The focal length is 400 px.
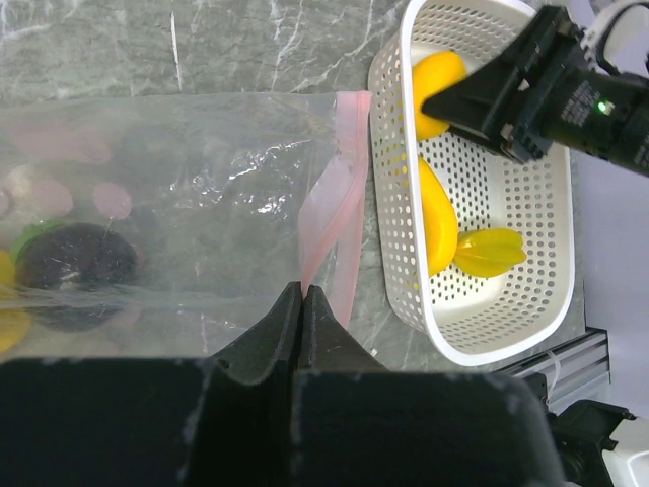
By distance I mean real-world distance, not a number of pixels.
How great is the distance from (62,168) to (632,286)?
0.770 m

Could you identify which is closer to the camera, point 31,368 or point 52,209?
point 31,368

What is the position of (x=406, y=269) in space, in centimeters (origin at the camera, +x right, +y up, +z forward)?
(7.8, -2.2, 37.1)

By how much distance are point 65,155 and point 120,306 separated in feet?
0.382

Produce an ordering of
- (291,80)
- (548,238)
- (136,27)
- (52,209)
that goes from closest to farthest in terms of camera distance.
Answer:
(52,209) → (136,27) → (291,80) → (548,238)

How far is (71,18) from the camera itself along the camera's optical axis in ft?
0.925

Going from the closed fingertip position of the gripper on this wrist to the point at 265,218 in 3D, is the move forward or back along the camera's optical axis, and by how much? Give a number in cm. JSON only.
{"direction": "forward", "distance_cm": 20.8}

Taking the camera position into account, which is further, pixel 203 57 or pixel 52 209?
pixel 203 57

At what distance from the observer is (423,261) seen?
0.337 metres

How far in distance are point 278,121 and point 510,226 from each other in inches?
12.79

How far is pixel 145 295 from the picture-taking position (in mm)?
309

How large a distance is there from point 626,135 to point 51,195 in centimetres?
40.0

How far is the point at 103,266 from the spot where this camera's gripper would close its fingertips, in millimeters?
214

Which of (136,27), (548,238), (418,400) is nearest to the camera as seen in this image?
(418,400)

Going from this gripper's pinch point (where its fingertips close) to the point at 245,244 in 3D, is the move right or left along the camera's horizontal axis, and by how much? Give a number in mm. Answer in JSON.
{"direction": "left", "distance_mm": 62}

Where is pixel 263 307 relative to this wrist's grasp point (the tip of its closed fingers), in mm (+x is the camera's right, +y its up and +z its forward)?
(-48, -38, 209)

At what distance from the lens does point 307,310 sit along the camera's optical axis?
0.114 m

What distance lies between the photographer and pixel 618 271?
639 millimetres

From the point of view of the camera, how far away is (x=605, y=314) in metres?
0.663

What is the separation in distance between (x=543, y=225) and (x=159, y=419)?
1.717 feet

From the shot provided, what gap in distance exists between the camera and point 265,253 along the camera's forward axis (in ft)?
1.177

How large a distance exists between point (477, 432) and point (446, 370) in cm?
48.8

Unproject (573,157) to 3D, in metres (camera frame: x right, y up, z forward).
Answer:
(0.404, 0.143, 0.634)

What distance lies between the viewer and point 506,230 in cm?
44.9

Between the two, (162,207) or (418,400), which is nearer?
(418,400)

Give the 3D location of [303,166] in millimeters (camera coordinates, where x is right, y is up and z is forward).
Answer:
(-18, 75, 377)

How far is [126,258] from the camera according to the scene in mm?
302
